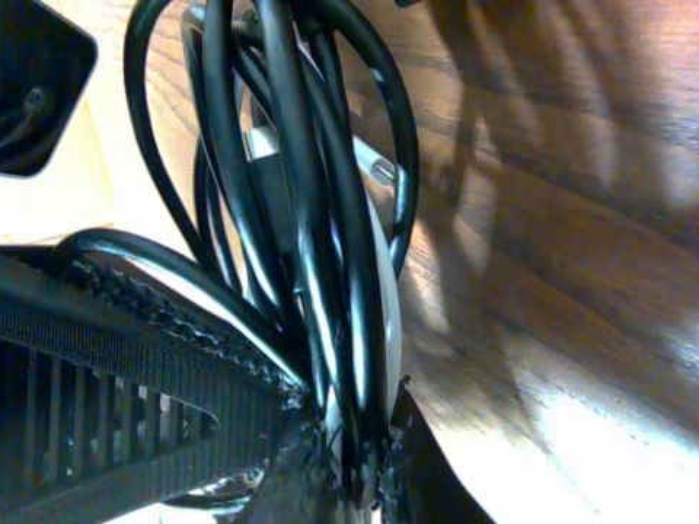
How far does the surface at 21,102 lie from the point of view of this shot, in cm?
The depth is 10.8 centimeters.
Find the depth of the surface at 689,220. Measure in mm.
Estimated at 64 millimeters.
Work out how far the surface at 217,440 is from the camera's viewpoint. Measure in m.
Around 0.095 meters.
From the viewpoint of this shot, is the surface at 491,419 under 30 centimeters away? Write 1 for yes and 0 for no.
1
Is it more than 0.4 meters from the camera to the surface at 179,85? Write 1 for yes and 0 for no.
0
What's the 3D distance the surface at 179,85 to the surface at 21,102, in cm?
16.0 centimeters
